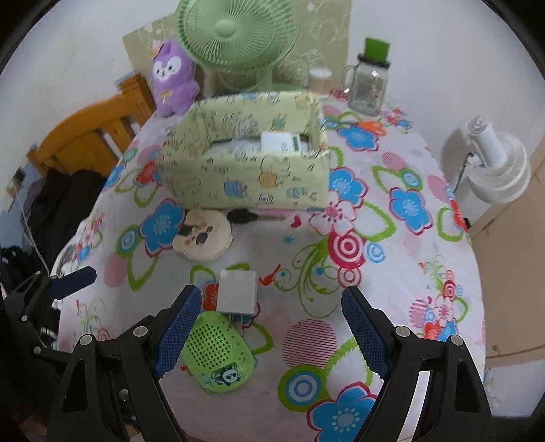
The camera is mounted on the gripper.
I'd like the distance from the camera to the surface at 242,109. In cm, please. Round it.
28
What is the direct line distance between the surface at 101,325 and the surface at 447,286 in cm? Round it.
49
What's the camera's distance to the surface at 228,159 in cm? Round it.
19
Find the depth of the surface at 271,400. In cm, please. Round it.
17
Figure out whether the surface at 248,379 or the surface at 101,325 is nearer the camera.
surface at 248,379
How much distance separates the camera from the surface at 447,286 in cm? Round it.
20
